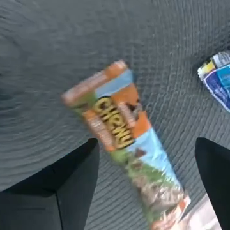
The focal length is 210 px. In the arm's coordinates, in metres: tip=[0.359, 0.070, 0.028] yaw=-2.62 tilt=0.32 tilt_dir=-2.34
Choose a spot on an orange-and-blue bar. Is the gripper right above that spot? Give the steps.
Orange-and-blue bar: at (124, 138)
Where the gripper would land: (139, 135)
Gap right in the picture ≈ -0.009 m
Gap up in the picture ≈ 0.000 m
Picture right, in the arm's axes = (cos(yaw), sin(yaw)) = (cos(-2.62), sin(-2.62)) = (-0.867, -0.498)
Picture up, in the arm's axes = (-sin(yaw), cos(yaw)) = (0.498, -0.867)
Move = gap right × picture right + gap up × picture up = -0.009 × (-0.867, -0.498) + 0.000 × (0.498, -0.867) = (0.008, 0.004) m
New position = tip + move = (0.359, 0.070) + (0.008, 0.004) = (0.367, 0.074) m
Length of the move = √(0.008² + 0.004²) = 0.009 m
Lined up (within 0.02 m)? 0.009 < 0.02, so yes
